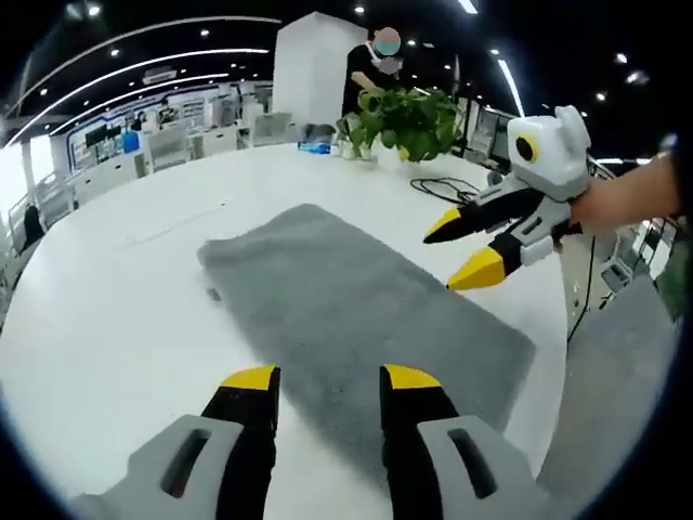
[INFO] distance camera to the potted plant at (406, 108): 50.5 cm
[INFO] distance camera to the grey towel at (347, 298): 22.4 cm
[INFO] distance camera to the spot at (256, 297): 21.0 cm
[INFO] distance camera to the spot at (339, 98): 270.2 cm
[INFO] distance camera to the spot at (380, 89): 58.9 cm
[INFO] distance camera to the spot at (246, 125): 225.0 cm
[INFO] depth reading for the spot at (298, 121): 280.6 cm
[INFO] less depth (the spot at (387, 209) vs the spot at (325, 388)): the spot at (325, 388)
